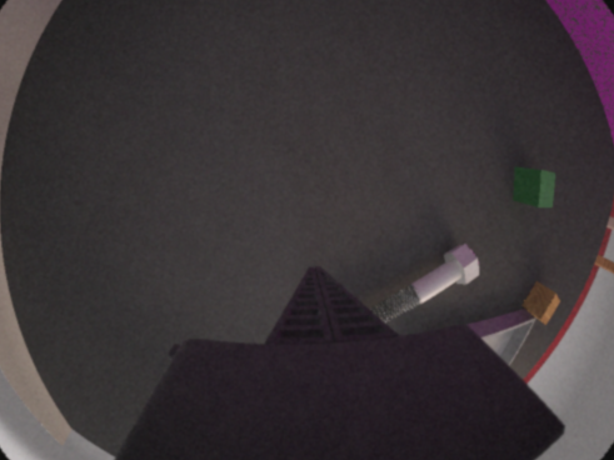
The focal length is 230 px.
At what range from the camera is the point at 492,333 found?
0.648 ft

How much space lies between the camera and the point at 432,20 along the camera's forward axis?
0.129 m

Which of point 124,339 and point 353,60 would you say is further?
point 124,339

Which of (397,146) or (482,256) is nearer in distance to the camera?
(397,146)

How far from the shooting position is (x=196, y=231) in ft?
0.552

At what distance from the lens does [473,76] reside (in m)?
0.146

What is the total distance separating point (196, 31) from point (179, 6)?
0.042m

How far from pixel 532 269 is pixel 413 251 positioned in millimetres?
225

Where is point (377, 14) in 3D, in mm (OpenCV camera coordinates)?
(59, -179, 128)

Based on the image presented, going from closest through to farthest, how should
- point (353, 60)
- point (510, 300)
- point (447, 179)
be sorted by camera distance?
point (353, 60) < point (447, 179) < point (510, 300)

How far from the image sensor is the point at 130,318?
18.7 cm

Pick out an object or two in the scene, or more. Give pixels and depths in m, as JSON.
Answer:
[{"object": "block", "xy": [542, 303], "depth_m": 0.197}, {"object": "bolt", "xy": [432, 283], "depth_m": 0.171}, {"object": "cube", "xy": [534, 186], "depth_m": 0.149}]

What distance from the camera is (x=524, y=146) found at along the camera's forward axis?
167 mm

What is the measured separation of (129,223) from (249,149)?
124 mm

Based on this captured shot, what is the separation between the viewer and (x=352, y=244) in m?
0.180

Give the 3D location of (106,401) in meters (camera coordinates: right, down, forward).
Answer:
(-0.383, 0.331, 0.239)

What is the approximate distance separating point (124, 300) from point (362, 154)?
262 mm

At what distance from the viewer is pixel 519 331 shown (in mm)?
229
